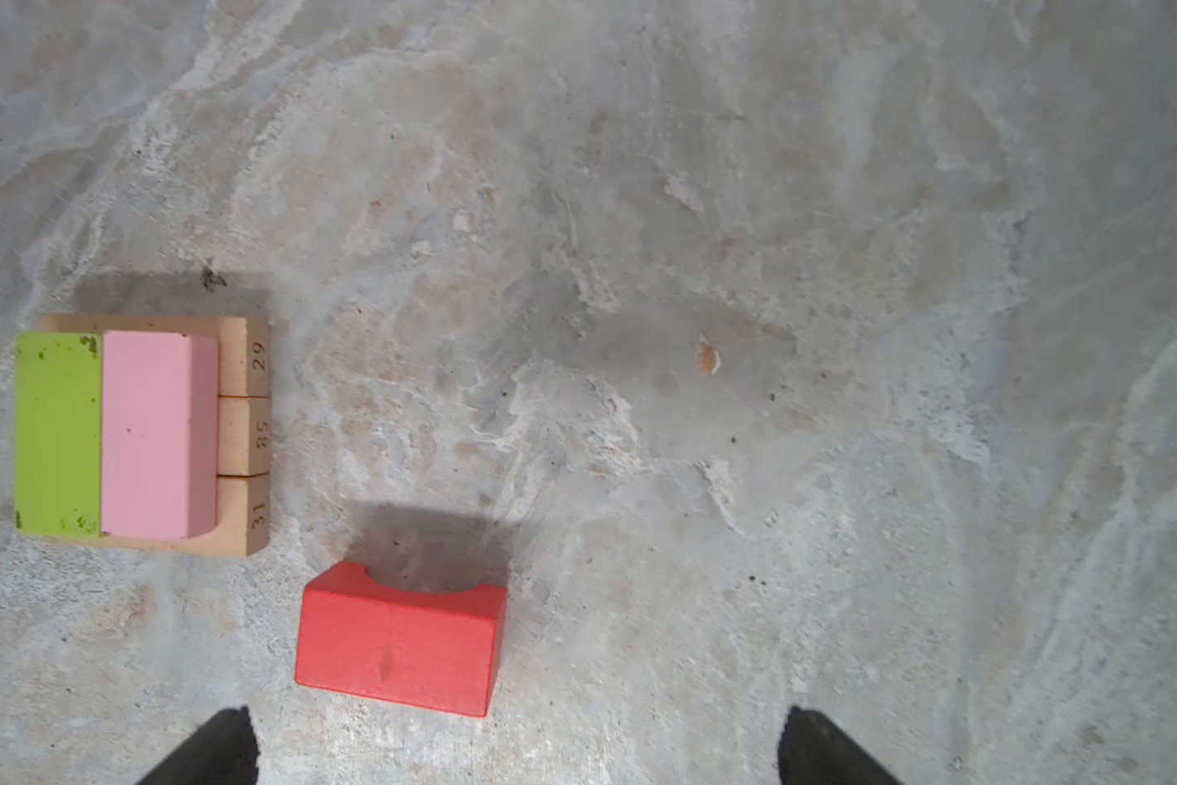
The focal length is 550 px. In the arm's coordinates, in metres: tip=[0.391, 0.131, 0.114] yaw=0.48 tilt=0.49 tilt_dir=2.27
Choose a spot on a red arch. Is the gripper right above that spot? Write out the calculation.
Red arch: pixel (396, 638)
Going straight down, the gripper lands at: (542, 583)
Gap right in the picture: about -0.042 m
Gap up in the picture: about -0.009 m
Picture right, in the arm's axes = (cos(yaw), sin(yaw)) = (cos(0.48), sin(0.48)) = (0.887, 0.462)
Picture up, in the arm's axes = (-sin(yaw), cos(yaw)) = (-0.462, 0.887)
Move = gap right * picture right + gap up * picture up = -0.042 * (0.887, 0.462) + (-0.009) * (-0.462, 0.887) = (-0.033, -0.027) m
New position = tip + move = (0.391, 0.131) + (-0.033, -0.027) = (0.358, 0.104) m
Distance to move = sqrt((-0.033)^2 + (-0.027)^2) = 0.043 m
Lined up (within 0.02 m)? 0.043 >= 0.02, so no
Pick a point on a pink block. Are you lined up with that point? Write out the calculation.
Pink block: pixel (150, 434)
Going straight down, the gripper lands at: (542, 583)
Gap right in the picture: about -0.119 m
Gap up in the picture: about 0.049 m
Picture right, in the arm's axes = (cos(yaw), sin(yaw)) = (cos(0.48), sin(0.48)) = (0.887, 0.462)
Picture up, in the arm's axes = (-sin(yaw), cos(yaw)) = (-0.462, 0.887)
Move = gap right * picture right + gap up * picture up = -0.119 * (0.887, 0.462) + 0.049 * (-0.462, 0.887) = (-0.128, -0.012) m
New position = tip + move = (0.391, 0.131) + (-0.128, -0.012) = (0.263, 0.119) m
Distance to move = sqrt((-0.128)^2 + (-0.012)^2) = 0.129 m
Lined up (within 0.02 m)? 0.129 >= 0.02, so no
